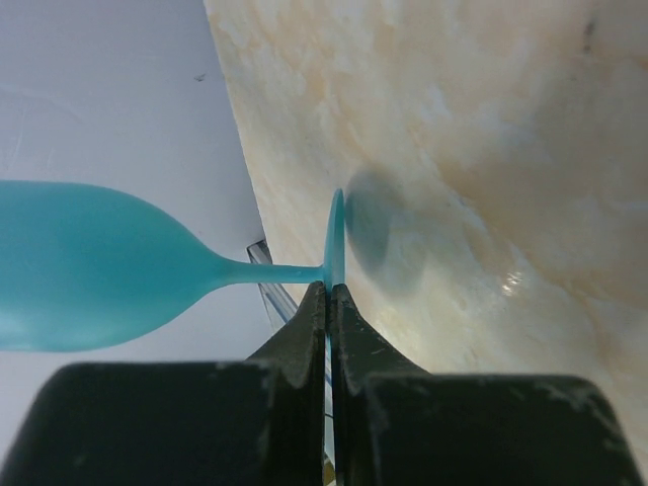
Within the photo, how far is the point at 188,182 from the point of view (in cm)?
37.6

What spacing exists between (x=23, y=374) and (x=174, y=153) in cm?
28.1

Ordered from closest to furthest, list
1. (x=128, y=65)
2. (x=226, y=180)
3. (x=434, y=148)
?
(x=434, y=148), (x=128, y=65), (x=226, y=180)

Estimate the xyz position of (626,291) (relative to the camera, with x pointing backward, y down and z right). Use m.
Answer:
(-0.087, 0.011, 0.066)

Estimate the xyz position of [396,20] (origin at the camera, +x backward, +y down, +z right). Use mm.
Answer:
(-107, -61, 18)

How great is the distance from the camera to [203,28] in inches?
11.61

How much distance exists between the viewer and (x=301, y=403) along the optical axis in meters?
0.045

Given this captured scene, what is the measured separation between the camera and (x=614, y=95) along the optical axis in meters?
0.071

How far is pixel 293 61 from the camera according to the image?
0.169 m

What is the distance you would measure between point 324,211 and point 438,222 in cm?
9.5

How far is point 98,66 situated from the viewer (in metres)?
0.274

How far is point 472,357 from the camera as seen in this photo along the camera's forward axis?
157 millimetres

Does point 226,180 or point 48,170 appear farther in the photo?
point 226,180

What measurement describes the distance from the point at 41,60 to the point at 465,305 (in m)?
0.297

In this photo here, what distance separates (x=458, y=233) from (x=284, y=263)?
0.260 m

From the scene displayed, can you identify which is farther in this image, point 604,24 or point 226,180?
point 226,180

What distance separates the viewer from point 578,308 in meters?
0.100
